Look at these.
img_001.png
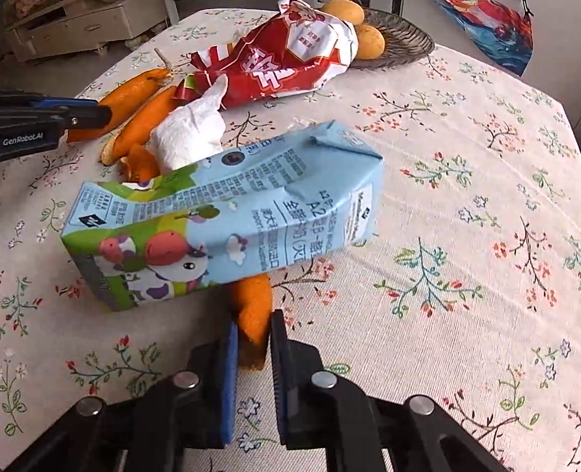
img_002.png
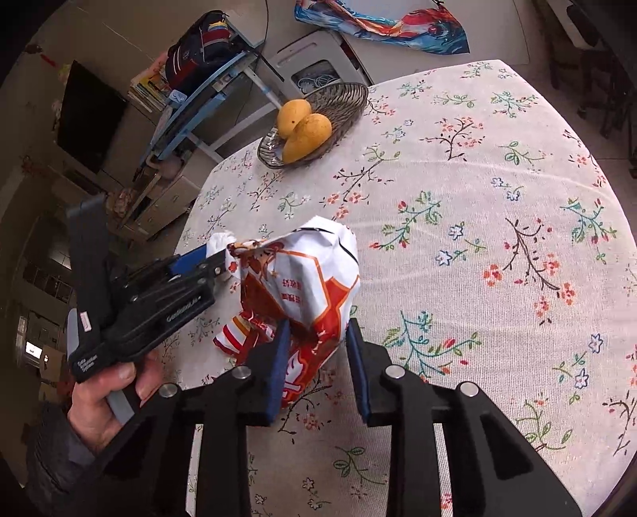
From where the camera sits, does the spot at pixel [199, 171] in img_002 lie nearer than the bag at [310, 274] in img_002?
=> no
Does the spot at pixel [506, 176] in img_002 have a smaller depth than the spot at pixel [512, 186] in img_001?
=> yes
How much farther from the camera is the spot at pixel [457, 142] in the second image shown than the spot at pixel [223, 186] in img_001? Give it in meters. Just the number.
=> 0.024
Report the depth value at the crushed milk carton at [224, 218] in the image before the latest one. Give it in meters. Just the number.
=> 0.105
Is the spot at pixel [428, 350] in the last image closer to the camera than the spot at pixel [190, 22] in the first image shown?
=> yes
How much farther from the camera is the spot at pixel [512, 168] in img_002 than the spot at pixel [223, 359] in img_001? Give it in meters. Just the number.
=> 0.022
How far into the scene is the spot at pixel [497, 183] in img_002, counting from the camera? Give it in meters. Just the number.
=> 0.114
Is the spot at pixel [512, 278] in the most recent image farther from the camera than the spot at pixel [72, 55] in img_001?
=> no
